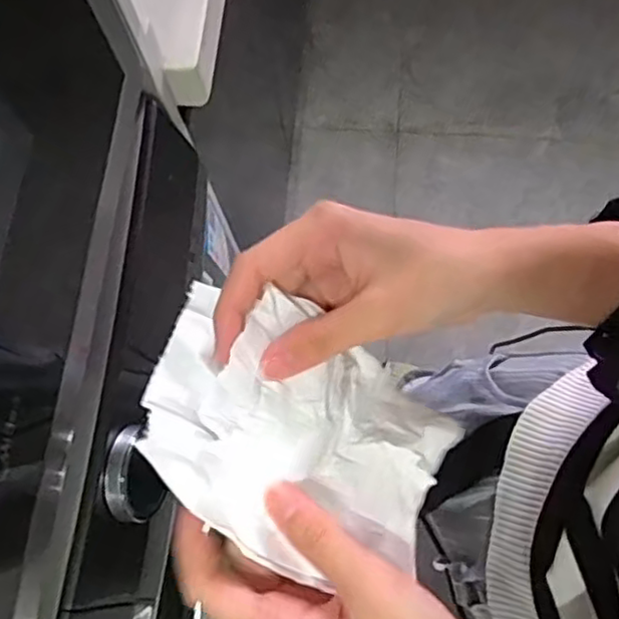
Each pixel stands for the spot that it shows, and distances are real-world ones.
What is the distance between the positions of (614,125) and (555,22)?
1.132ft

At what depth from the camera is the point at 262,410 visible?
0.876ft

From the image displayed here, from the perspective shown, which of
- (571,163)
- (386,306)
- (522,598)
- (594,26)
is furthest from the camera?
(594,26)

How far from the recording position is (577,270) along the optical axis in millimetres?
302

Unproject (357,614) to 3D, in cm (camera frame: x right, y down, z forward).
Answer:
(1.7, 10.5, 23.2)

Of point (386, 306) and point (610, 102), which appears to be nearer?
point (386, 306)

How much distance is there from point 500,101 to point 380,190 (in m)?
0.372

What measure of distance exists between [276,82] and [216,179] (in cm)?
25.8

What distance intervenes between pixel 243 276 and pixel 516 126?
1.364 meters

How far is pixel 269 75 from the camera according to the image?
144.4 cm

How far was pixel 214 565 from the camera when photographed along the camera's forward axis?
0.817 ft

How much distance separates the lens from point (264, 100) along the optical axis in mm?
1413

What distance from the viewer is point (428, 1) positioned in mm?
1635

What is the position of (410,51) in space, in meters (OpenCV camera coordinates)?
(0.238, -0.606, 1.593)

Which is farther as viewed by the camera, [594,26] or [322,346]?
[594,26]

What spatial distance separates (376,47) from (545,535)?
1.442m

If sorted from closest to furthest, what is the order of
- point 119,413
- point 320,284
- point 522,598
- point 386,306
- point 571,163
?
point 386,306, point 320,284, point 522,598, point 119,413, point 571,163

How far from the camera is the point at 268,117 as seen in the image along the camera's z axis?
1.414 metres

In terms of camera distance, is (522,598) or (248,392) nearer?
(248,392)

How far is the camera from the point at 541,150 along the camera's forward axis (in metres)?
1.446

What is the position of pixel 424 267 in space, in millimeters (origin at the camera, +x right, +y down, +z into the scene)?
(45, -16, 263)

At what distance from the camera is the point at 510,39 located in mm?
1601

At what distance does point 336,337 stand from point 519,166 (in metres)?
1.254
